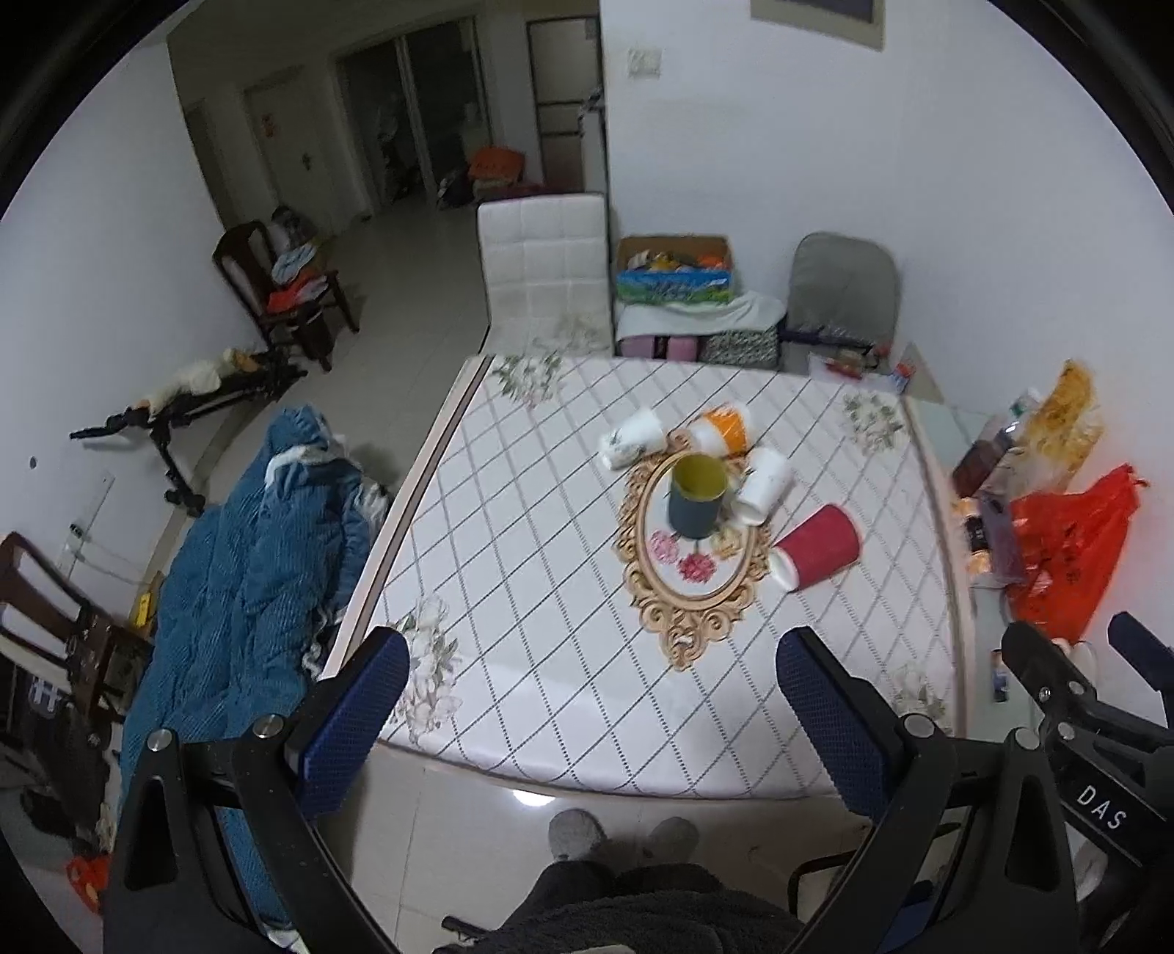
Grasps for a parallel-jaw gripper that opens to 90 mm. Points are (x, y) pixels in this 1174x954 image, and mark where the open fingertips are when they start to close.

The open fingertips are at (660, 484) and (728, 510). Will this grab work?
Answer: Yes

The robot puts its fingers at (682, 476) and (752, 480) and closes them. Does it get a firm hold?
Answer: No

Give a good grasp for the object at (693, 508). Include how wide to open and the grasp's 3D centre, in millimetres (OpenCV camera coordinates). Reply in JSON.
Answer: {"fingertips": [[662, 483], [732, 499]], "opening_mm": 88, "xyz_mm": [131, -8, 543]}

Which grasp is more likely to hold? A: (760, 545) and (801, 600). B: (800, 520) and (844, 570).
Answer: B

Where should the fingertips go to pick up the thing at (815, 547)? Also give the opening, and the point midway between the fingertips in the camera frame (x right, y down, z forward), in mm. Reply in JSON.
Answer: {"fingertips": [[793, 522], [834, 577]], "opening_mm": 90, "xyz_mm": [282, 64, 516]}

